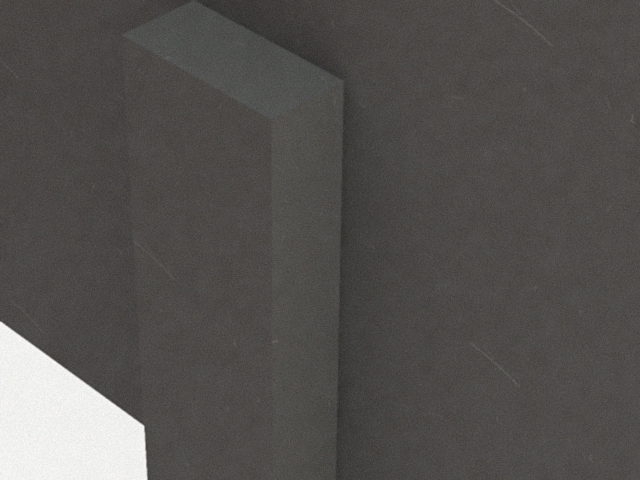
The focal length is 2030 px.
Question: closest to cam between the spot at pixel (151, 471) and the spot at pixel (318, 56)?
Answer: spot at pixel (318, 56)

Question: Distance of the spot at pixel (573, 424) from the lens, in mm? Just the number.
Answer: 497

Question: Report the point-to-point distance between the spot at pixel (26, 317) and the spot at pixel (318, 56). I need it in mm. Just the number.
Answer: 213

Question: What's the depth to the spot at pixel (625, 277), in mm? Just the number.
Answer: 461

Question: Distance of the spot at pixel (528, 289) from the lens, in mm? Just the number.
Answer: 488

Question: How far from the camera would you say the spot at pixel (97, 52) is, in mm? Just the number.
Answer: 580

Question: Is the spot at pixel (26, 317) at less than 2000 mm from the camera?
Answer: yes

